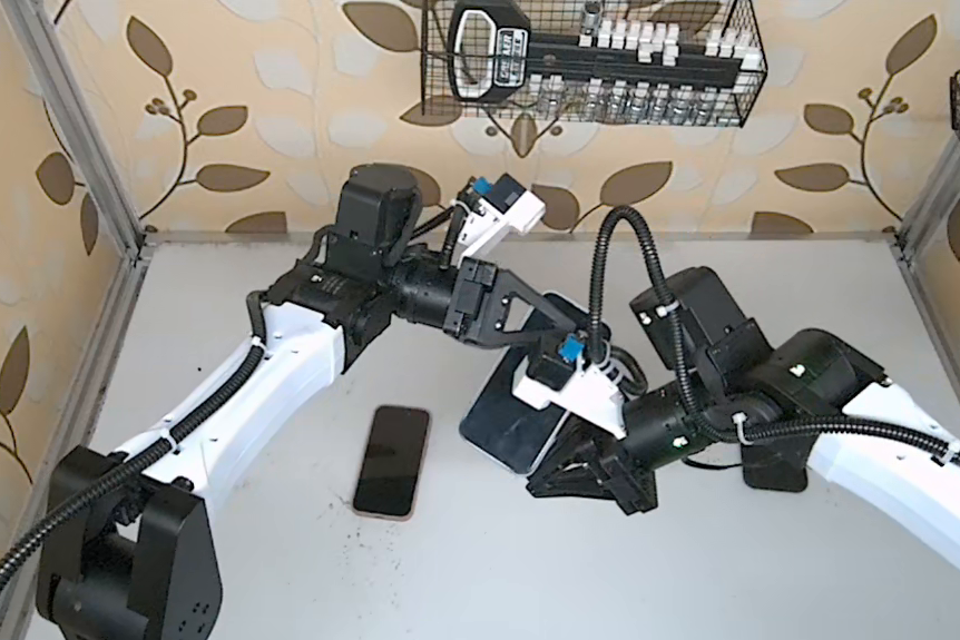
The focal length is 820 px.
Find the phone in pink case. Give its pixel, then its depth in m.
(390, 474), 0.969 m
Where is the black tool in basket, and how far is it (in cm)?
(495, 56), 85.3 cm
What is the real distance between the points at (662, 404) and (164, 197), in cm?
88.3
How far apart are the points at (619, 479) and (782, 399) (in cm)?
14.3
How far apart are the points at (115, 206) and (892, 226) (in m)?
1.165
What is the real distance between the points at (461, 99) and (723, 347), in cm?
44.9
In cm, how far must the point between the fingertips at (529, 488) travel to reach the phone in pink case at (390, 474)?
31.3
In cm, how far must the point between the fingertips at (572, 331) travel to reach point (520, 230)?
9.7
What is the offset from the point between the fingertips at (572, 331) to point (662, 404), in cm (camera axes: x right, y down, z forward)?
5.9, 5.5, -6.9
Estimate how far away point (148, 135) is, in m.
1.124
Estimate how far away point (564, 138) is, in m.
1.124
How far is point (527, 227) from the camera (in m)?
0.705
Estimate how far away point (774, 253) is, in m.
1.222
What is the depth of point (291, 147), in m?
1.141
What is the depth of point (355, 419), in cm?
102.6
